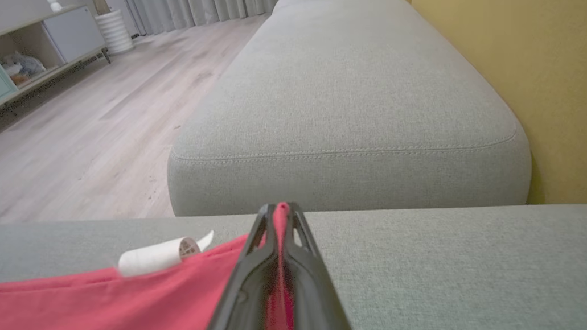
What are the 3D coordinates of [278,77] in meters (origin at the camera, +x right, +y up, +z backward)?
(-0.029, 0.166, -0.550)

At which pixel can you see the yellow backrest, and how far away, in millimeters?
(538,64), 412 millimeters

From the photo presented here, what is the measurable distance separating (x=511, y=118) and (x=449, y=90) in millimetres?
92

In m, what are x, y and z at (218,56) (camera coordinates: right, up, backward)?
(-0.565, 0.821, -2.154)

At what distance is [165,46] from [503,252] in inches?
124.24

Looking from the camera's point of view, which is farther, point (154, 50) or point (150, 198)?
point (154, 50)

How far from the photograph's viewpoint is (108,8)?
2.71 metres

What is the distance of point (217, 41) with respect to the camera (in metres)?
2.52

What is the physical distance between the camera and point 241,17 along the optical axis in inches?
127.20

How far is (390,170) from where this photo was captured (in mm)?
384

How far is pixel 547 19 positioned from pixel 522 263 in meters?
0.38

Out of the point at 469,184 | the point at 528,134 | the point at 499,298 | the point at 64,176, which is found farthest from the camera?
the point at 64,176

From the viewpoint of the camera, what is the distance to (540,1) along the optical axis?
0.41m

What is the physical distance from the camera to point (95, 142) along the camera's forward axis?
1.29 m

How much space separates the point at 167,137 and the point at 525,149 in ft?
3.98

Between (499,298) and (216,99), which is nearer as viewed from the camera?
(499,298)

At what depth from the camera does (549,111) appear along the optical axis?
390 millimetres

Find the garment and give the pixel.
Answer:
(82, 325)

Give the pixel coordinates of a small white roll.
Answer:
(156,255)

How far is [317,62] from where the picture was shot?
578 mm
